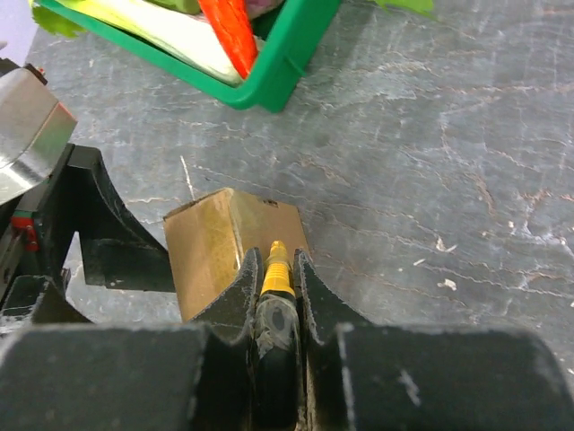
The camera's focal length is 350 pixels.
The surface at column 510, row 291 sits 20.9 cm from the camera.
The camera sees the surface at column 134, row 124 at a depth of 37.2 cm.
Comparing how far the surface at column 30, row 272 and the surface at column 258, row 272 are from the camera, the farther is the surface at column 30, row 272.
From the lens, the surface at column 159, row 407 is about 3.0 cm away.
